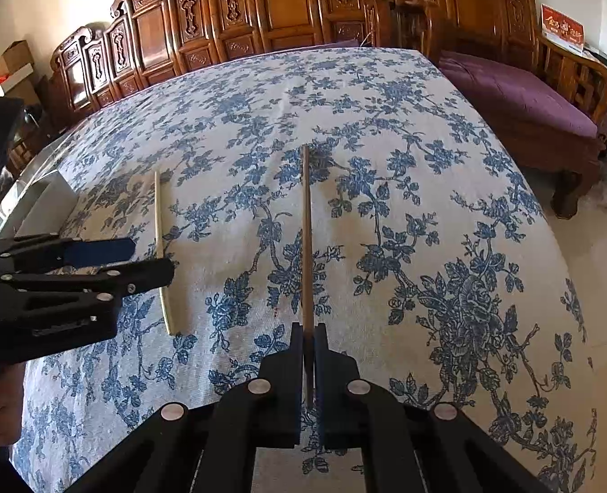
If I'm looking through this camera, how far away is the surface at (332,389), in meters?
0.079 meters
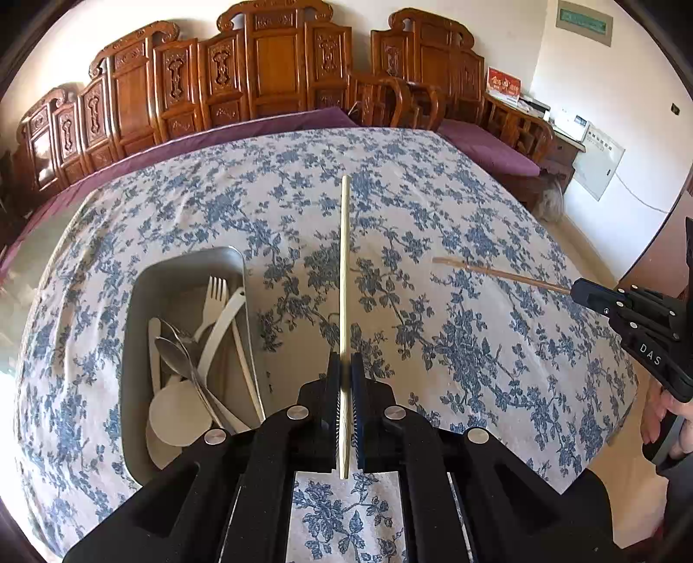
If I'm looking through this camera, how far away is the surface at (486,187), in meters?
0.465 meters
